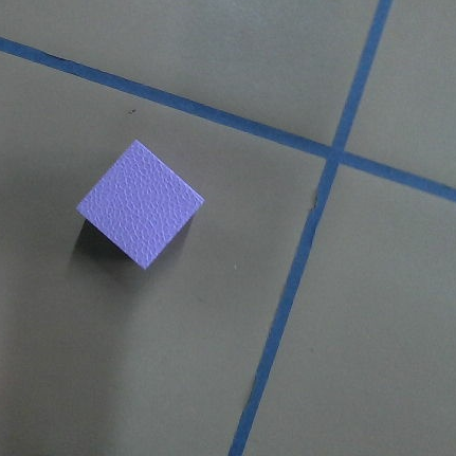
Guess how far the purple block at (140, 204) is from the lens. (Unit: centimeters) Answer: 28.4 cm
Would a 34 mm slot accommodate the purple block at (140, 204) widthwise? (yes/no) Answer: no
